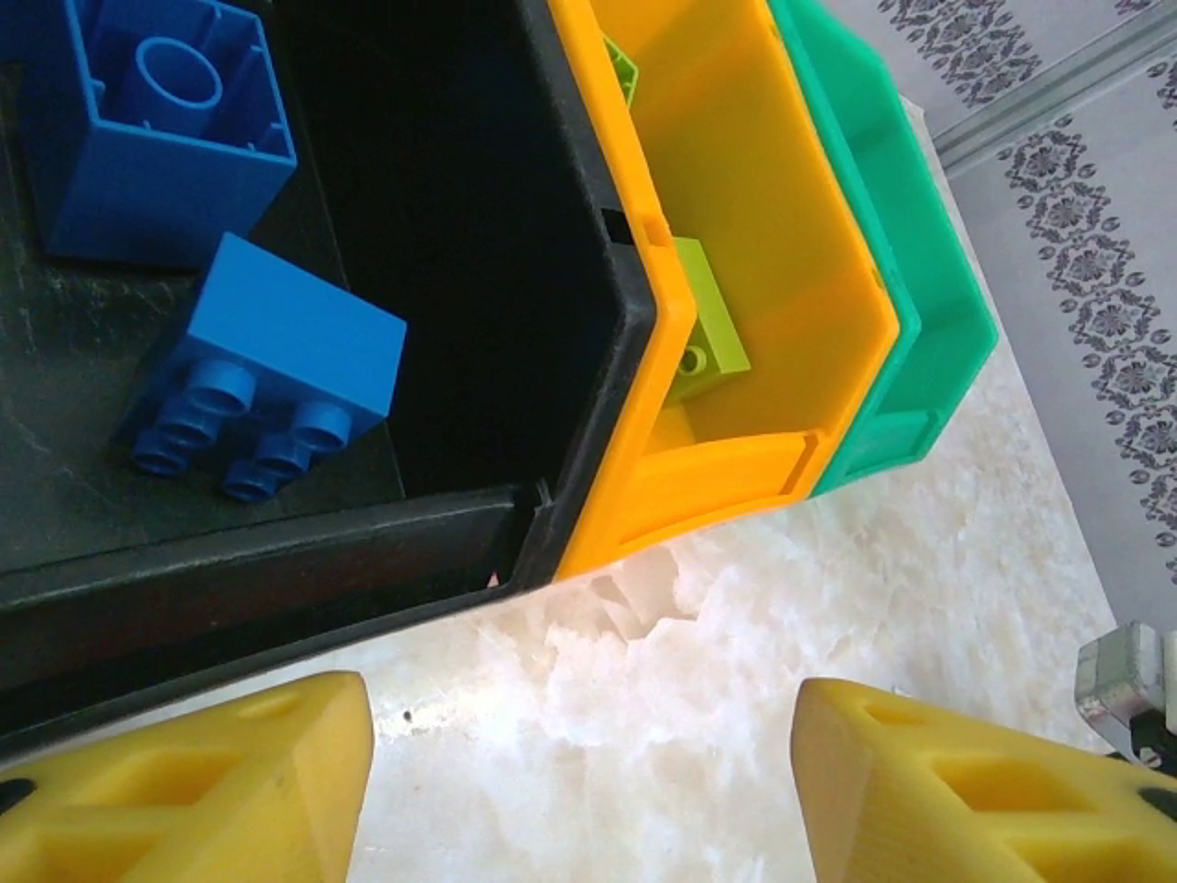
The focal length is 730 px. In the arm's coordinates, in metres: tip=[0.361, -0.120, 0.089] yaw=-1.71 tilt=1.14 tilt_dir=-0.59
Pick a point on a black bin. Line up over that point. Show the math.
Black bin: pixel (276, 571)
Where the gripper would land: (317, 755)
Error right in the image ≈ -0.031 m
Error up in the image ≈ 0.020 m
Image right, in the arm's axes = (cos(yaw), sin(yaw)) = (cos(-1.71), sin(-1.71)) = (-0.139, -0.990)
Image up, in the arm's axes = (-sin(yaw), cos(yaw)) = (0.990, -0.139)
Move = error right × image right + error up × image up = -0.031 × (-0.139, -0.990) + 0.020 × (0.990, -0.139) = (0.024, 0.028) m
New position = tip + move = (0.361, -0.120) + (0.024, 0.028) = (0.385, -0.092) m
Distance to move = √(0.024² + 0.028²) = 0.037 m
Already lined up (within 0.02 m)? 0.037 ≥ 0.02, so no
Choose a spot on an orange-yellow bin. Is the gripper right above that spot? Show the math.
Orange-yellow bin: pixel (736, 184)
Where the gripper would land: (317, 755)
Error right in the image ≈ 0.082 m
Error up in the image ≈ 0.175 m
Image right, in the arm's axes = (cos(yaw), sin(yaw)) = (cos(-1.71), sin(-1.71)) = (-0.139, -0.990)
Image up, in the arm's axes = (-sin(yaw), cos(yaw)) = (0.990, -0.139)
Move = error right × image right + error up × image up = 0.082 × (-0.139, -0.990) + 0.175 × (0.990, -0.139) = (0.162, -0.106) m
New position = tip + move = (0.361, -0.120) + (0.162, -0.106) = (0.523, -0.226) m
Distance to move = √(0.162² + (-0.106)²) = 0.194 m
Lined up (within 0.02 m)? 0.194 ≥ 0.02, so no
